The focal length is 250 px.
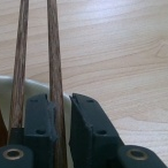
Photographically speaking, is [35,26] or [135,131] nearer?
[135,131]

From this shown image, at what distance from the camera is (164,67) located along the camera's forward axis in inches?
9.71

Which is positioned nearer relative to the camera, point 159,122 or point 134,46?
point 159,122

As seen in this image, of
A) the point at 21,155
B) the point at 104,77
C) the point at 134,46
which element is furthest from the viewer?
the point at 134,46

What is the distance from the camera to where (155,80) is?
23.6 cm

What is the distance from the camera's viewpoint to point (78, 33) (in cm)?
24.8

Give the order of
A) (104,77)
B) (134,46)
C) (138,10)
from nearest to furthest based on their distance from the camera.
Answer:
(104,77), (134,46), (138,10)

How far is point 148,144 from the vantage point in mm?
198

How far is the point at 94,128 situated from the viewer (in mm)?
81

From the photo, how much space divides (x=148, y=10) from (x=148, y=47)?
54 mm

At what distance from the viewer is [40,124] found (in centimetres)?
8.2

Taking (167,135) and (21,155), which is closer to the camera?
(21,155)

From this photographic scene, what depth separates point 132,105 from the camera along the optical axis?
215 mm

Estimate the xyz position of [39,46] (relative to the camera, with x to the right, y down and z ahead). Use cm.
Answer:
(-4.1, -3.4, 22.9)

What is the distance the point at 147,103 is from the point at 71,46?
0.083 metres

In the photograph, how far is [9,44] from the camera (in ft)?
0.731

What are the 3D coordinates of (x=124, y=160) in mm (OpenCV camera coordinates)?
(11, 22, 72)

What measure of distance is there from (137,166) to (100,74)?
158 mm

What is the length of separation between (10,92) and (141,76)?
15.1 cm

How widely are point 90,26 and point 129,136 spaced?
0.116 metres

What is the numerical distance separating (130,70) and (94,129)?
0.161 meters

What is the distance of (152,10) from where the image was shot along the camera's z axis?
0.290 m

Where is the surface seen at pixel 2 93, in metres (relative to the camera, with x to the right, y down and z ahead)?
(-0.035, 0.004, 0.105)
